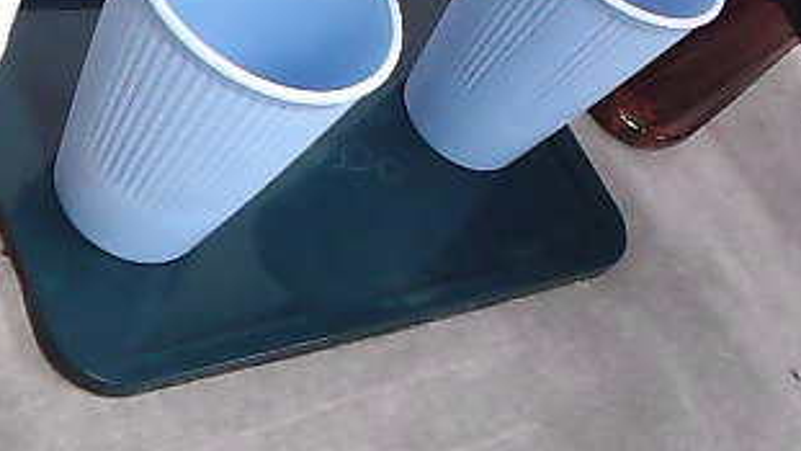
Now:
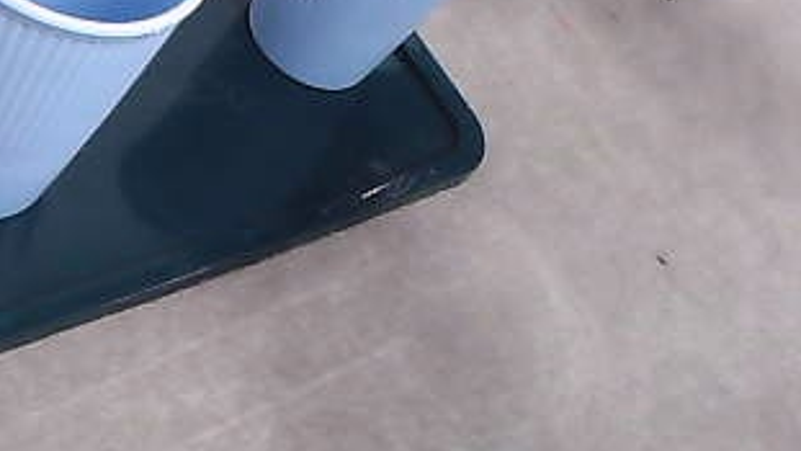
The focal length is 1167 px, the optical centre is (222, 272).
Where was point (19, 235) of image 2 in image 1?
[169, 280]
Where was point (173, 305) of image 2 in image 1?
[311, 365]
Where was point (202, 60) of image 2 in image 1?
[356, 129]
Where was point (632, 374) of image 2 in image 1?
out of view
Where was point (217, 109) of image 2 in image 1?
[368, 178]
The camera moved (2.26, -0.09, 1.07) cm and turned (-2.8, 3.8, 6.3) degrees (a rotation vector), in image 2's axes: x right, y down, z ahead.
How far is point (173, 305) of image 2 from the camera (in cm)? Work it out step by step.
Same point in image 1: (311, 365)
Lens distortion: small
With the camera's turn undone = (311, 365) rotated by (2.8, -3.8, -6.3) degrees = (240, 302)
Parallax in x = 240 - 173 = 67 px
Pixels from centre = 240 - 222 = 18 px
Depth = (focal length · move right - pixels from centre · move ahead) / parallax = (1167 · 2.26 - 18 · 1.07) / 67 = (2637.42 - 19.26) / 67 = 2618.16 / 67 = 39.1 cm
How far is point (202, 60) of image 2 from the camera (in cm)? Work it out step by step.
Same point in image 1: (356, 129)
Lens distortion: small
With the camera's turn undone = (356, 129) rotated by (2.8, -3.8, -6.3) degrees = (259, 62)
Parallax in x = 259 - 202 = 57 px
Pixels from centre = 259 - 222 = 37 px
Depth = (focal length · move right - pixels from centre · move ahead) / parallax = (1167 · 2.26 - 37 · 1.07) / 57 = (2637.42 - 39.59) / 57 = 2597.83 / 57 = 45.6 cm
